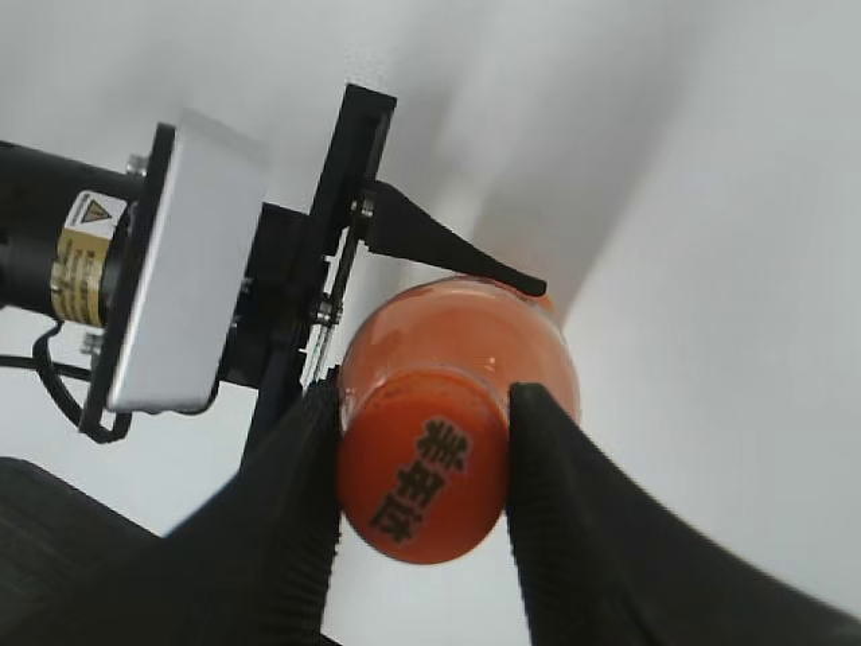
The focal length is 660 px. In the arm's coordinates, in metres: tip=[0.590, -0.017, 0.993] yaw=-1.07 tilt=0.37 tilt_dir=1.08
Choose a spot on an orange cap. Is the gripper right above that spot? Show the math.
Orange cap: at (423, 460)
Spot straight below the gripper: (427, 437)
Offset right in the picture ≈ 0.003 m
Offset up in the picture ≈ 0.002 m
Picture right, in the arm's axes = (cos(yaw), sin(yaw)) = (cos(-1.07), sin(-1.07)) = (0.480, -0.877)
Picture up, in the arm's axes = (-sin(yaw), cos(yaw)) = (0.877, 0.480)
Move = offset right × picture right + offset up × picture up = 0.003 × (0.480, -0.877) + 0.002 × (0.877, 0.480) = (0.003, -0.002) m
Target = tip + move = (0.590, -0.017) + (0.003, -0.002) = (0.593, -0.019) m
Distance to move = √(0.003² + (-0.002)²) = 0.004 m
Lined up (within 0.02 m)? 0.004 < 0.02, so yes
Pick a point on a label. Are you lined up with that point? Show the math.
Label: at (94, 214)
Spot straight below the gripper: (427, 437)
Offset right in the picture ≈ -0.123 m
Offset up in the picture ≈ 0.041 m
Picture right, in the arm's axes = (cos(yaw), sin(yaw)) = (cos(-1.07), sin(-1.07)) = (0.480, -0.877)
Picture up, in the arm's axes = (-sin(yaw), cos(yaw)) = (0.877, 0.480)
Move = offset right × picture right + offset up × picture up = -0.123 × (0.480, -0.877) + 0.041 × (0.877, 0.480) = (-0.023, 0.128) m
Target = tip + move = (0.590, -0.017) + (-0.023, 0.128) = (0.567, 0.111) m
Distance to move = √((-0.023)² + 0.128²) = 0.130 m
Lined up (within 0.02 m)? 0.130 ≥ 0.02, so no
